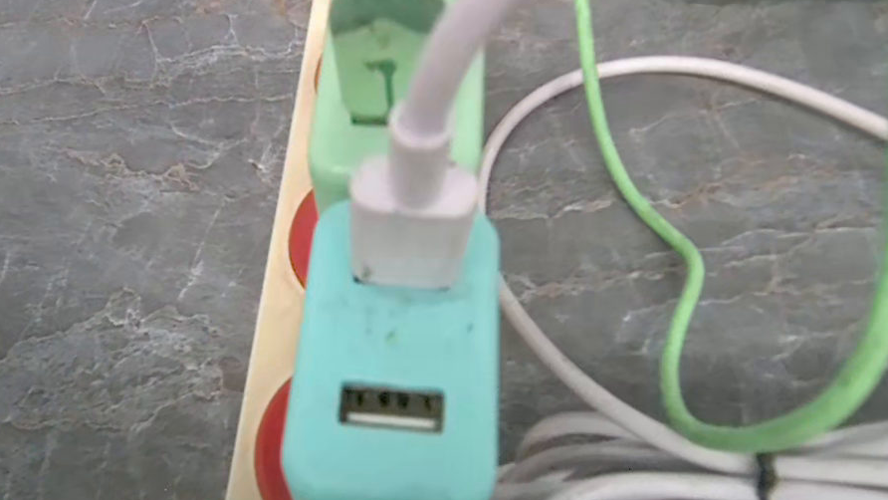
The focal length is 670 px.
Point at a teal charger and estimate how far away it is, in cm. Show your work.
Position in the image: (392, 463)
Edge pixels: (296, 370), (498, 396)
Size in the image = √((498 - 296)² + (396 - 370)²) = 204 px
Real size ≈ 2.4 cm
Depth = focal length · real size / size in the image = 670 · 2.4 / 204 = 7.9 cm
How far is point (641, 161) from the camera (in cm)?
18.0
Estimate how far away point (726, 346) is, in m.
0.155
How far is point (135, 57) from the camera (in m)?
0.235
